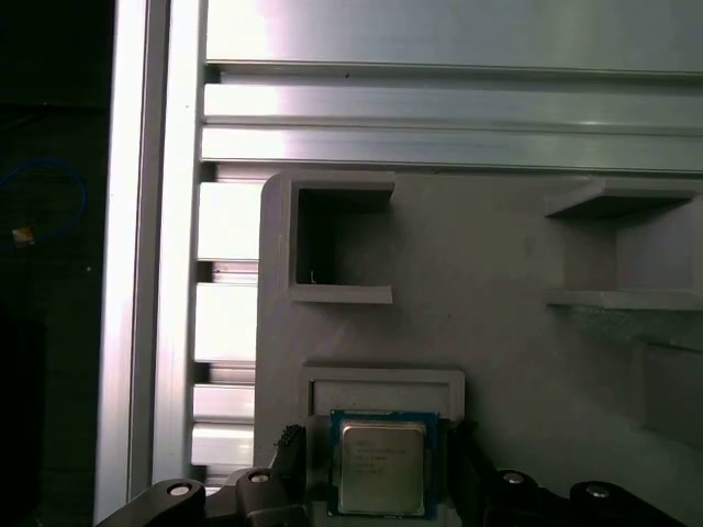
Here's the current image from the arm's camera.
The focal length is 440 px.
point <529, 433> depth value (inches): 6.4
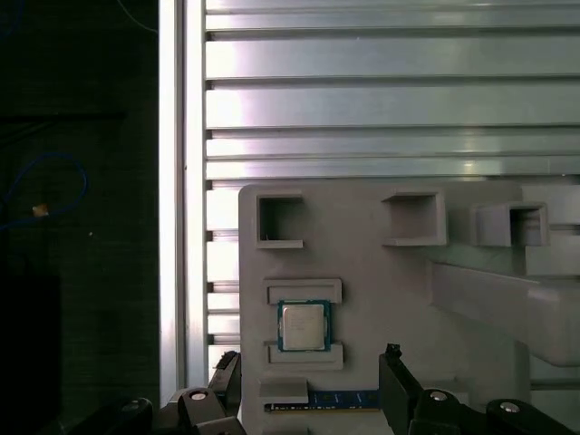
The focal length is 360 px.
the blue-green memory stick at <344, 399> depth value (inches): 10.1
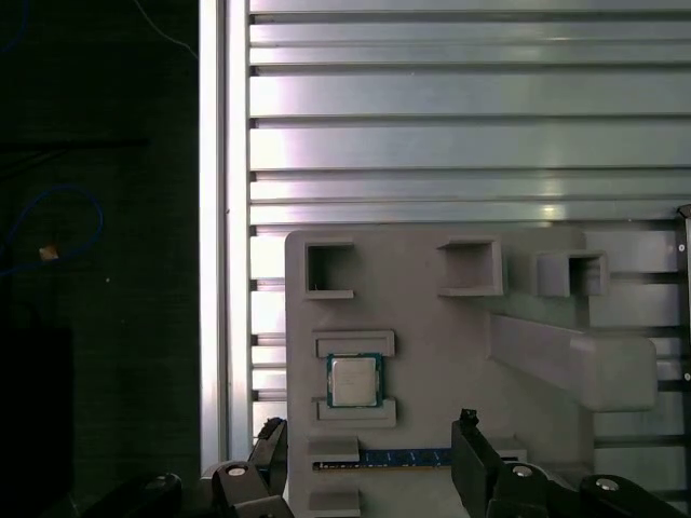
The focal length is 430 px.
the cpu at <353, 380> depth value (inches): 11.4
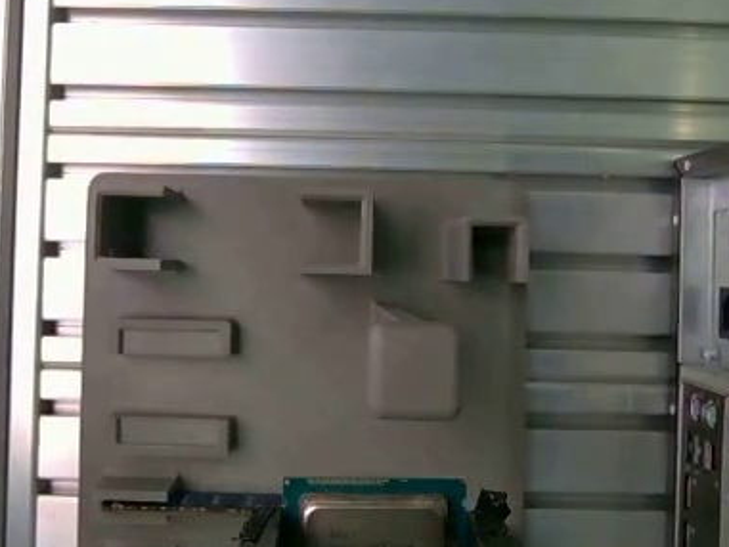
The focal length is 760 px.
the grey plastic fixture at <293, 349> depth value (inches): 14.8
